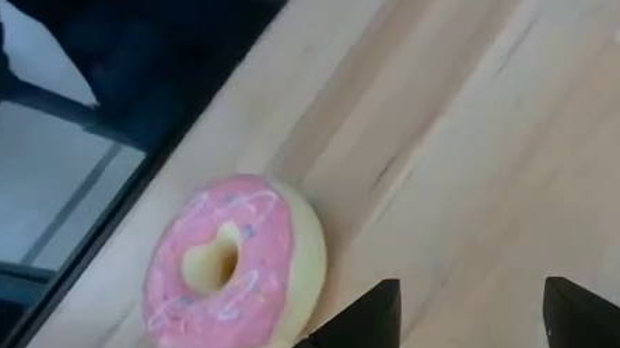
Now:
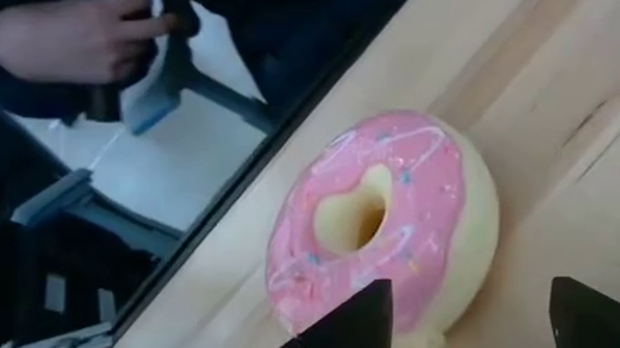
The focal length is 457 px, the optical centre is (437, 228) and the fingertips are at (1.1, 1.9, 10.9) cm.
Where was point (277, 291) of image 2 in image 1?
[156, 330]
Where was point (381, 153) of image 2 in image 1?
[230, 212]
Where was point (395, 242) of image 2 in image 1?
[247, 282]
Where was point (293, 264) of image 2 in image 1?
[167, 307]
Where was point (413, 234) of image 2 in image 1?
[259, 275]
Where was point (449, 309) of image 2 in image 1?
[292, 328]
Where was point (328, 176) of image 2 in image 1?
[189, 232]
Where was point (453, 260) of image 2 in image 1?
[290, 293]
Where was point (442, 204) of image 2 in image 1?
[278, 252]
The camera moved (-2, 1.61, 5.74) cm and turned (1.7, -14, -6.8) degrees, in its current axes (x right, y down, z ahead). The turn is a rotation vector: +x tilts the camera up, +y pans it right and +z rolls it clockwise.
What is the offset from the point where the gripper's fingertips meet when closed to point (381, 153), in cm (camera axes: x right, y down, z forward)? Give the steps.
Match in image 1: (230, 212)
Lens distortion: small
Corrected for the turn = (230, 212) rotated by (-1.7, 14, 6.8) degrees = (356, 210)
Parallax in y = 210 - 153 = 57 px
Pixels from centre = 210 - 228 = -18 px
Depth = (focal length * move down - pixels from centre * move ahead) / parallax = (457 * 1.61 - (-18) * 5.74) / 57 = (735.77 - (-103.32)) / 57 = 839.09 / 57 = 14.7 cm
Right of the camera = (x - centre x) * depth / focal length = (381 - 437) * 14.7 / 457 = -1.8 cm
Down from the camera = (y - centre y) * depth / focal length = (153 - 228) * 14.7 / 457 = -2.4 cm
From the fingertips = (right, down, depth) - fingertips = (-1.8, -2.4, 14.7) - (1.1, 1.9, 10.9) = (-2.9, -4.3, 3.8) cm
Is that point where the fingertips would close? no
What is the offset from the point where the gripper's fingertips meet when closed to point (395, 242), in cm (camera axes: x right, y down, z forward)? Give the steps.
Match in image 1: (247, 282)
Lens distortion: small
Corrected for the turn = (247, 282) rotated by (-1.7, 14, 6.8) degrees = (362, 277)
Parallax in y = 277 - 242 = 35 px
Pixels from centre = 277 - 228 = 49 px
Depth = (focal length * move down - pixels from centre * move ahead) / parallax = (457 * 1.61 - 49 * 5.74) / 35 = (735.77 - 281.26) / 35 = 454.51 / 35 = 13.0 cm
Right of the camera = (x - centre x) * depth / focal length = (395 - 437) * 13.0 / 457 = -1.2 cm
Down from the camera = (y - centre y) * depth / focal length = (242 - 228) * 13.0 / 457 = 0.4 cm
From the fingertips = (right, down, depth) - fingertips = (-1.2, 0.4, 13.0) - (1.1, 1.9, 10.9) = (-2.3, -1.5, 2.1) cm
Is that point where the fingertips would close? no
